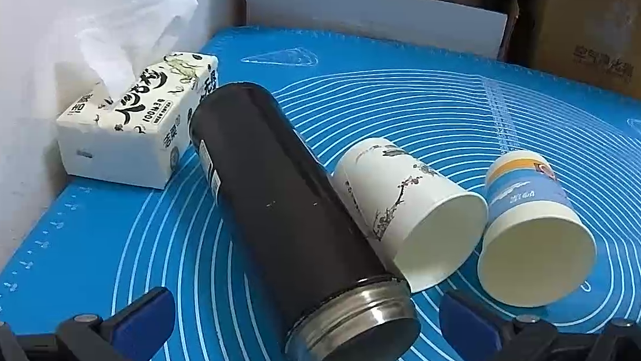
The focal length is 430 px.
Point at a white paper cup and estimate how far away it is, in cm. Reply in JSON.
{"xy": [407, 206], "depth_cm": 21.6}
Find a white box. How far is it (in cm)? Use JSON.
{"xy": [366, 3], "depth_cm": 53.8}
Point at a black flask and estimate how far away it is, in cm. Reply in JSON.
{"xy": [285, 218], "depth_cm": 20.5}
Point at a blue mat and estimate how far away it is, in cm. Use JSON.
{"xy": [569, 137], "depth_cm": 40.0}
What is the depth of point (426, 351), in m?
0.217
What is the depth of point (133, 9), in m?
0.298
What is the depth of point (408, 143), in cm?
36.8
